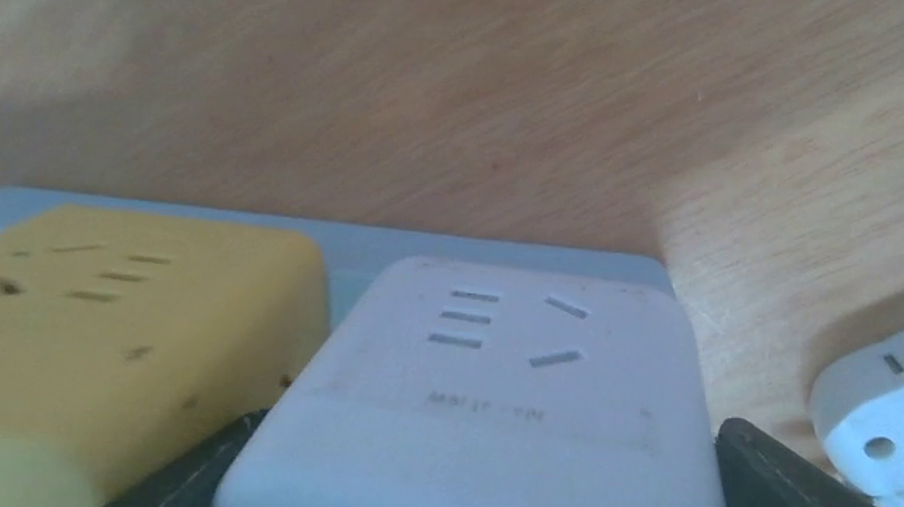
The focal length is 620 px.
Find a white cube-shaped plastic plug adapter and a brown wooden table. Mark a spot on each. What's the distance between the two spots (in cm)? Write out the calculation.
White cube-shaped plastic plug adapter: at (483, 401), depth ≈ 7.8 cm
Brown wooden table: at (467, 17), depth ≈ 12.4 cm
Difference across the image ≈ 6.5 cm
Depth difference = 12.4 - 7.8 = 4.6 cm
Straight-line distance = sqrt(difference across the image^2 + depth difference^2) = sqrt(6.5^2 + 4.6^2) = 8.0 cm
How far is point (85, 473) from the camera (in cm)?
6.5
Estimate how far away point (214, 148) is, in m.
0.144
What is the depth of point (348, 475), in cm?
6.6
